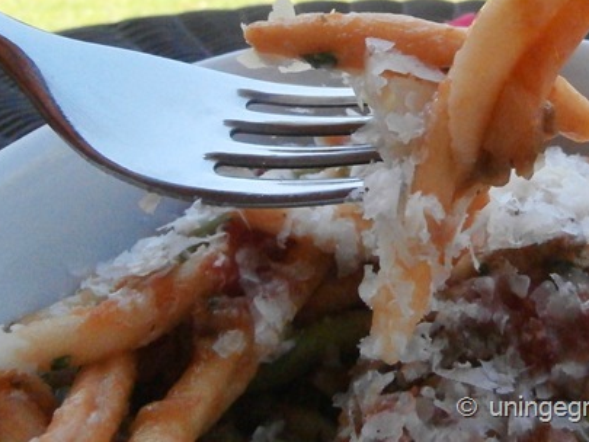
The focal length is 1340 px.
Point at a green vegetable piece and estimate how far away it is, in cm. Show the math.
Pixel: (313, 348)
Edges: (250, 388), (370, 313)
Apparent span = sqrt((370 - 250)**2 + (388 - 313)**2) = 142 px
True span ~ 3.2 cm
Depth = focal length * true span / apparent span = 1340 * 3.2 / 142 = 30.2 cm
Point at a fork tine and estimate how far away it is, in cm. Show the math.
Pixel: (291, 156)
Edges: (205, 157), (377, 154)
Apparent span = sqrt((377 - 205)**2 + (157 - 154)**2) = 172 px
True span ~ 3.8 cm
Depth = focal length * true span / apparent span = 1340 * 3.8 / 172 = 29.6 cm
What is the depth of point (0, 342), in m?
0.280
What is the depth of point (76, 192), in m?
0.328
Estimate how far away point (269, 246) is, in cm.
31.1
